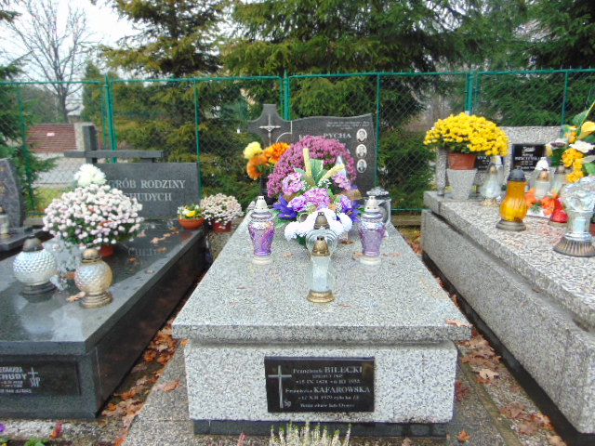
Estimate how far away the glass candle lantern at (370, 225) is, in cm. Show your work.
Edge pixels: (372, 195), (372, 264)
True span ≈ 32.8 cm
Apparent span = 264 − 195 = 69 px
Focal length ≈ 430 px
Distance = focal length × true span / apparent span = 430 × 32.8 / 69 = 204.4 cm
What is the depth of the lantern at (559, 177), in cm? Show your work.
Edge pixels: (559, 165), (558, 193)
True span ≈ 20.4 cm
Apparent span = √((559 − 558)² + (193 − 165)²) = 28 px
Distance = focal length × true span / apparent span = 430 × 20.4 / 28 = 313.3 cm
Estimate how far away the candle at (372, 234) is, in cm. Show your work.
Edge pixels: (371, 195), (371, 264)
True span ≈ 32.7 cm
Apparent span = 264 − 195 = 69 px
Distance = focal length × true span / apparent span = 430 × 32.7 / 69 = 203.8 cm
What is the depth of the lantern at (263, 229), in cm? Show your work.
Edge pixels: (261, 195), (261, 263)
True span ≈ 32.4 cm
Apparent span = 263 − 195 = 68 px
Distance = focal length × true span / apparent span = 430 × 32.4 / 68 = 204.9 cm
